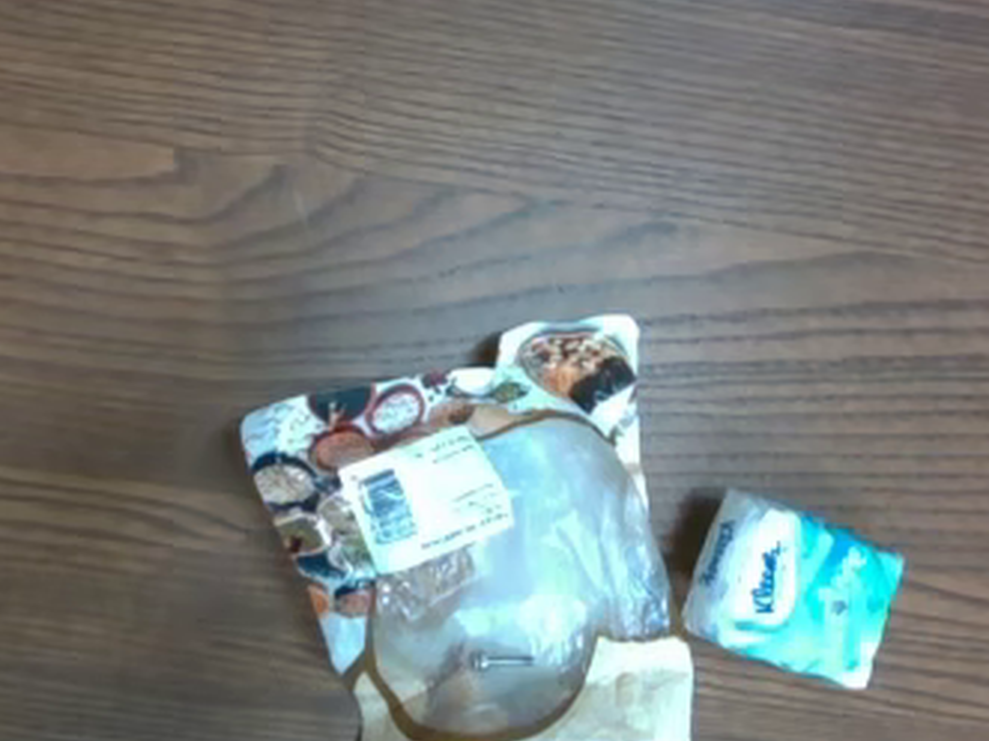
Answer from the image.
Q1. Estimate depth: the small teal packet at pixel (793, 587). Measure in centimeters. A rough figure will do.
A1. 33 centimeters

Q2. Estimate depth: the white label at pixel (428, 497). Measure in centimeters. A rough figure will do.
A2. 32 centimeters

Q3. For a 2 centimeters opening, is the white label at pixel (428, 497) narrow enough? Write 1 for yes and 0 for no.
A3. 0

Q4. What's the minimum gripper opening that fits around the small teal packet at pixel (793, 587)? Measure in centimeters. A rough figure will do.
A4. 7 centimeters

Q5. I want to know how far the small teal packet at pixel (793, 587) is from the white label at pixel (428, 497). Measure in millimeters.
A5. 131 millimeters

